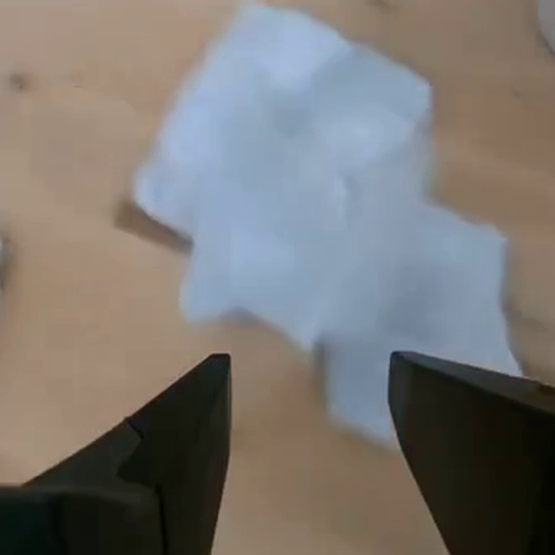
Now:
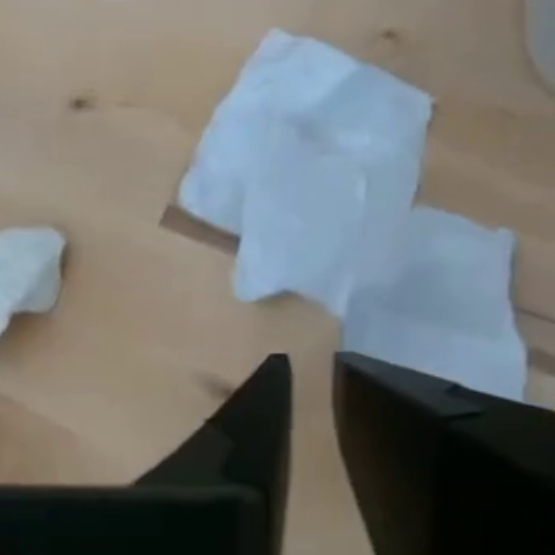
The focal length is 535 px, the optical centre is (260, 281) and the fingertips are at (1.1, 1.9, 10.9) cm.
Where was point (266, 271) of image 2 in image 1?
[220, 285]
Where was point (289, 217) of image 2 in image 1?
[255, 221]
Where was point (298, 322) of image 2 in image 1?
[257, 343]
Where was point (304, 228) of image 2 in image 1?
[271, 235]
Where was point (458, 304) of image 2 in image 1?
[444, 319]
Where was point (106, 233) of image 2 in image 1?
[52, 234]
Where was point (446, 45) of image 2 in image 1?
[447, 18]
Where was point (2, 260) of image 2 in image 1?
out of view
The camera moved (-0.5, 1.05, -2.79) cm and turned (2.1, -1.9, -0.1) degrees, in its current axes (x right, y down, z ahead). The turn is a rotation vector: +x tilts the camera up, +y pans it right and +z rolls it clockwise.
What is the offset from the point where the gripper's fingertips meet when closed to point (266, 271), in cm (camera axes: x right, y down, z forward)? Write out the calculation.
Match in image 1: (220, 285)
Lens distortion: small
Corrected for the turn = (220, 285) rotated by (-2.1, 1.9, 0.1) degrees = (238, 305)
Shift in y = 305 − 271 = 34 px
Pixels from centre = 305 − 281 = 24 px
Depth = (focal length × move down − pixels from centre × move ahead) ÷ shift = (535 × 1.05 − 24 × (-2.79)) ÷ 34 = (561.75 − (-66.96)) ÷ 34 = 628.71 ÷ 34 = 18.5 cm
Right of the camera = (x − centre x) × depth ÷ focal length = (266 − 260) × 18.5 ÷ 535 = 0.2 cm
Down from the camera = (y − centre y) × depth ÷ focal length = (271 − 281) × 18.5 ÷ 535 = -0.3 cm
From the fingertips = (right, down, depth) − fingertips = (0.2, -0.3, 18.5) − (1.1, 1.9, 10.9) = (-0.9, -2.2, 7.6) cm
Is that point where the fingertips would close? no
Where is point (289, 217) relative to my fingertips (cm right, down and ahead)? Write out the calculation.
Match in image 1: (255, 221)
Lens distortion: small
Corrected for the turn = (255, 221) rotated by (-2.1, 1.9, 0.1) degrees = (273, 241)
Shift in y = 241 − 217 = 24 px
Pixels from centre = 241 − 281 = -40 px
Depth = (focal length × move down − pixels from centre × move ahead) ÷ shift = (535 × 1.05 − (-40) × (-2.79)) ÷ 24 = (561.75 − 111.6) ÷ 24 = 450.15 ÷ 24 = 18.8 cm
Right of the camera = (x − centre x) × depth ÷ focal length = (289 − 260) × 18.8 ÷ 535 = 1.0 cm
Down from the camera = (y − centre y) × depth ÷ focal length = (217 − 281) × 18.8 ÷ 535 = -2.2 cm
From the fingertips = (right, down, depth) − fingertips = (1.0, -2.2, 18.8) − (1.1, 1.9, 10.9) = (-0.1, -4.1, 7.9) cm
Is that point where the fingertips would close? no
